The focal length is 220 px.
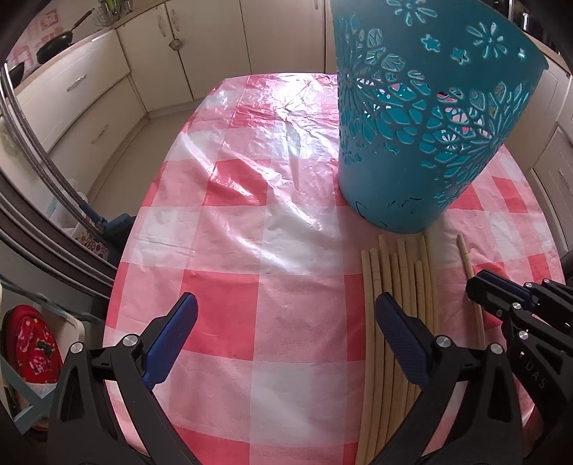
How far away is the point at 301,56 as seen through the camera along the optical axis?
79.8 cm

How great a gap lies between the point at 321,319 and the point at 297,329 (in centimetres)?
1.6

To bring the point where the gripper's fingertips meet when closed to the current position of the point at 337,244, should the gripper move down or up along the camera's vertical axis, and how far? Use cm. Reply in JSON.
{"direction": "up", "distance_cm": 2.6}

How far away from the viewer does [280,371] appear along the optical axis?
0.109 m

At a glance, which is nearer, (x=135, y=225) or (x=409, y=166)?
(x=409, y=166)

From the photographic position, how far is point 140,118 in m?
1.029

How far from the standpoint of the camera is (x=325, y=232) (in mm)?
155

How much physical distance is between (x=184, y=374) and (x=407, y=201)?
17.6cm

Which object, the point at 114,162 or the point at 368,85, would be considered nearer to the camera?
the point at 368,85

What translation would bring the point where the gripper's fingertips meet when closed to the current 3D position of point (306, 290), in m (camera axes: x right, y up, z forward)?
(0.014, -0.001, 0.004)

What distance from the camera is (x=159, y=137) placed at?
39.11 inches

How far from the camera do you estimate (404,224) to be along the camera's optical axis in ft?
0.460

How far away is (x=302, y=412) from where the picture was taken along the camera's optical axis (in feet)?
0.308

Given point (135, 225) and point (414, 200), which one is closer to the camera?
point (414, 200)

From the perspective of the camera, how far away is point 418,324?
7.6 centimetres

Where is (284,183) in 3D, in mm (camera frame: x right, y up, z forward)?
(0, 41, 180)

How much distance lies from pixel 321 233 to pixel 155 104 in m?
1.443

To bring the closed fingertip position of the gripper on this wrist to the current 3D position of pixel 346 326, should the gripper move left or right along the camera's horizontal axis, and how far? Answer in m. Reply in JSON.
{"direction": "right", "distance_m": 0.037}

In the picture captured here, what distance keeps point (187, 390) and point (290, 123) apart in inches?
10.26

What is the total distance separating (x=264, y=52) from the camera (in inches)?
31.11

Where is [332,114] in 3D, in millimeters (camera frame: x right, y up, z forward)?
(57, 140, 232)

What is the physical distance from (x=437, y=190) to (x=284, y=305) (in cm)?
11.4

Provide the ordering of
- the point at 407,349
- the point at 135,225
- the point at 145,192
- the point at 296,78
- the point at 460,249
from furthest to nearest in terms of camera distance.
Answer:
the point at 145,192, the point at 296,78, the point at 135,225, the point at 460,249, the point at 407,349

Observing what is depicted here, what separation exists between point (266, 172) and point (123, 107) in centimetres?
130.7

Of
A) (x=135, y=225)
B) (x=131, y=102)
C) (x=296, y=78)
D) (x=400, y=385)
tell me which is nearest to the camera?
(x=400, y=385)

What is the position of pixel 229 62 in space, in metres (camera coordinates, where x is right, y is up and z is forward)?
(-0.279, 0.856, 0.836)

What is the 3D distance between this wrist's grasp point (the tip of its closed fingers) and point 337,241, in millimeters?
50
